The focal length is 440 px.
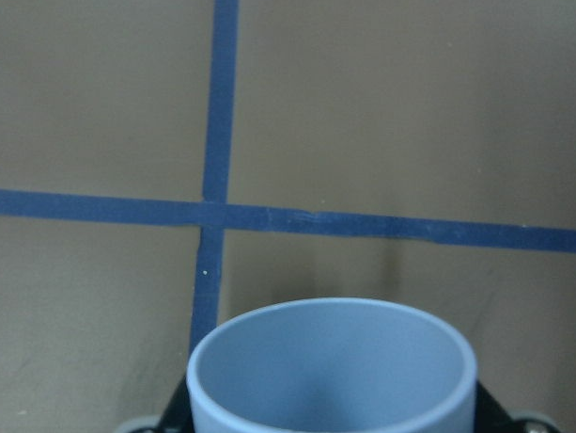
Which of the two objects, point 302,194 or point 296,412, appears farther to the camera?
point 302,194

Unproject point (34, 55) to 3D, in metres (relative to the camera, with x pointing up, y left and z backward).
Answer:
(0.064, 0.101, -0.174)

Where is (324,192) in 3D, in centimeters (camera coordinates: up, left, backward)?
(1.0, -1.5, -18.0)

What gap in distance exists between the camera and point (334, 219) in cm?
18.0

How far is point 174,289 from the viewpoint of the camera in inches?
6.85

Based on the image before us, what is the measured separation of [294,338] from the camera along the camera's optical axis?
15.3 cm

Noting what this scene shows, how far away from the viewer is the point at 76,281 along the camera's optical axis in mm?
171

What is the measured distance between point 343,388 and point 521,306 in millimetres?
89

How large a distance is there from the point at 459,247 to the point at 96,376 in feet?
0.51

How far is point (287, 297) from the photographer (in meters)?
0.18

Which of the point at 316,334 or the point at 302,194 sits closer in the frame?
the point at 316,334

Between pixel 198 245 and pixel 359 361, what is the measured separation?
0.08 m

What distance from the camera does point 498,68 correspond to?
0.617 feet

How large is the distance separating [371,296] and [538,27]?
138 millimetres

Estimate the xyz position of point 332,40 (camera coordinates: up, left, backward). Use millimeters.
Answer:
(74, -19, -183)

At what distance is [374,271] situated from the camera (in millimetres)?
180

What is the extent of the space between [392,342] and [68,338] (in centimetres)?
12.4

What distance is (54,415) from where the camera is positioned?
0.17 meters

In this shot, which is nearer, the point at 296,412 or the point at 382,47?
the point at 296,412

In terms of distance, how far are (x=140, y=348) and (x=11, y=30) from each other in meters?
0.14

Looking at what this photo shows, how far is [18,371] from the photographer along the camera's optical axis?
0.17 metres
